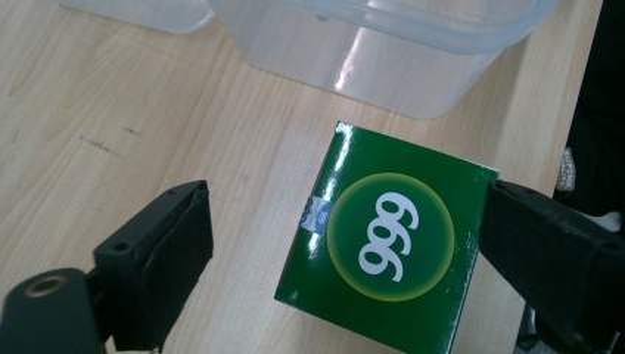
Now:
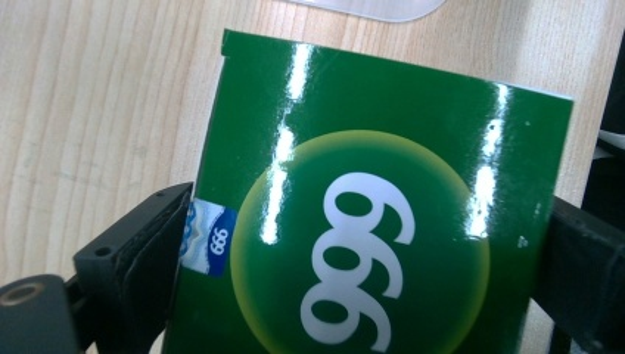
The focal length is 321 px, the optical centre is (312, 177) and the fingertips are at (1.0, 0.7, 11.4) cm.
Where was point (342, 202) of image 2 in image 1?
[385, 205]
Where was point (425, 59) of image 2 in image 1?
[436, 143]
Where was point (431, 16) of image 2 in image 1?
[442, 118]
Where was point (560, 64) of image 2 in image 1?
[525, 156]
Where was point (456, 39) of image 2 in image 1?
[457, 133]
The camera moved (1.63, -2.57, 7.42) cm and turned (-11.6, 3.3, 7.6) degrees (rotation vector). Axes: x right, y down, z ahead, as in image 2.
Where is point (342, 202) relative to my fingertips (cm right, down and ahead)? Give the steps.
Match in image 1: (385, 205)
Lens distortion: small
Without the rotation = (385, 205) rotated by (11.6, -3.3, -7.6) degrees = (365, 131)
Disparity in y = 131 − 202 = -71 px
Pixels from centre = 131 − 177 = -46 px
Depth = (focal length × move down − pixels from centre × move ahead) / disparity = (321 × (-2.57) − (-46) × 7.42) / (-71) = (-824.97 − (-341.32)) / (-71) = -483.65 / (-71) = 6.8 cm
Right of the camera = (x − centre x) × depth / focal length = (342 − 312) × 6.8 / 321 = 0.6 cm
Down from the camera = (y − centre y) × depth / focal length = (202 − 177) × 6.8 / 321 = 0.5 cm
Offset = (right, down, depth) − fingertips = (0.6, 0.5, 6.8) − (1.0, 0.7, 11.4) = (-0.4, -0.2, -4.6) cm
Between the fingers? maybe
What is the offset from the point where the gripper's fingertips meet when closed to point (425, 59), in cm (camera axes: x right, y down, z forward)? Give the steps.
Match in image 1: (436, 143)
Lens distortion: small
Without the rotation = (436, 143) rotated by (11.6, -3.3, -7.6) degrees = (410, 61)
Disparity in x = 410 − 425 = -15 px
Pixels from centre = 410 − 312 = 98 px
Depth = (focal length × move right − pixels from centre × move ahead) / disparity = (321 × 1.63 − 98 × 7.42) / (-15) = (523.23 − 727.16) / (-15) = -203.93 / (-15) = 13.6 cm
Right of the camera = (x − centre x) × depth / focal length = (425 − 312) × 13.6 / 321 = 4.8 cm
Down from the camera = (y − centre y) × depth / focal length = (59 − 177) × 13.6 / 321 = -5.0 cm
Offset = (right, down, depth) − fingertips = (4.8, -5.0, 13.6) − (1.0, 0.7, 11.4) = (3.8, -5.7, 2.2) cm
Between the fingers? no
